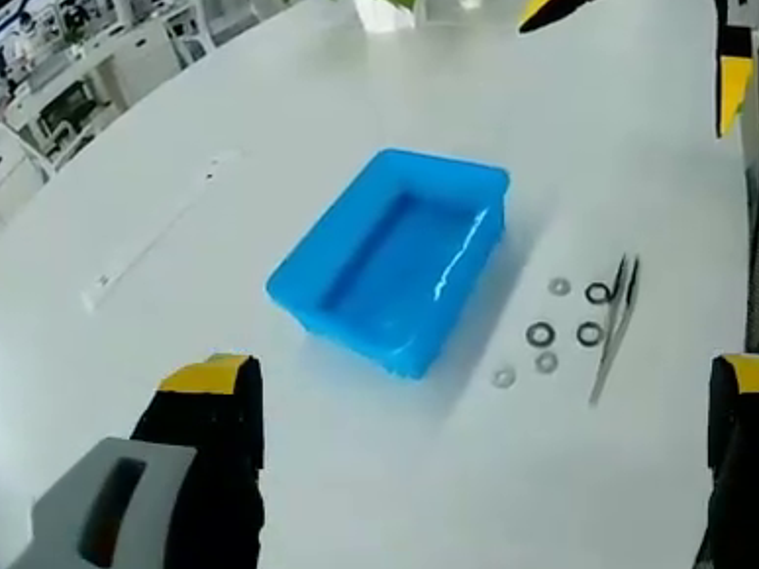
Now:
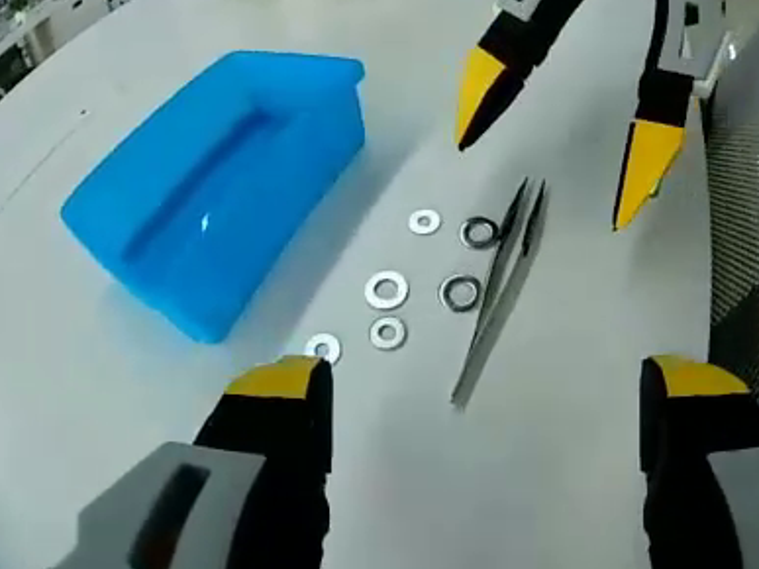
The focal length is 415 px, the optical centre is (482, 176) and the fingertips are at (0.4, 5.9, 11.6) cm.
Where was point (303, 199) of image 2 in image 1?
[471, 274]
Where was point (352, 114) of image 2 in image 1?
[499, 209]
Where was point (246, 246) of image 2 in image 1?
[440, 312]
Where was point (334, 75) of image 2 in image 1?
[484, 181]
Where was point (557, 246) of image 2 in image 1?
[650, 299]
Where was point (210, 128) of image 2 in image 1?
[372, 209]
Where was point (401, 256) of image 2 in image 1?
[546, 310]
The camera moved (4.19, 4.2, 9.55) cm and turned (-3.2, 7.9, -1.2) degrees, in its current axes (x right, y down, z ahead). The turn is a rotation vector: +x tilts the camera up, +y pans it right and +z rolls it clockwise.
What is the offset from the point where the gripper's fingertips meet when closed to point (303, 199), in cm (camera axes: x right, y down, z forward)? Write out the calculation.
In image 1: (471, 274)
Lens distortion: too large to triangulate
Depth ≈ 19.7 cm
Right of the camera ≈ -9.1 cm
Down from the camera ≈ 1.1 cm
Offset = (right, down, depth) - fingertips = (-9.1, 1.1, 19.7) - (0.4, 5.9, 11.6) = (-9.5, -4.8, 8.1) cm
Between the fingers? no
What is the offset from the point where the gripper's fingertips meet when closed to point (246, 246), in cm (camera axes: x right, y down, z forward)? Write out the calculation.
In image 1: (440, 312)
Lens distortion: too large to triangulate
Depth ≈ 15.9 cm
Right of the camera ≈ -10.4 cm
Down from the camera ≈ 3.0 cm
Offset = (right, down, depth) - fingertips = (-10.4, 3.0, 15.9) - (0.4, 5.9, 11.6) = (-10.8, -2.9, 4.3) cm
Between the fingers? no
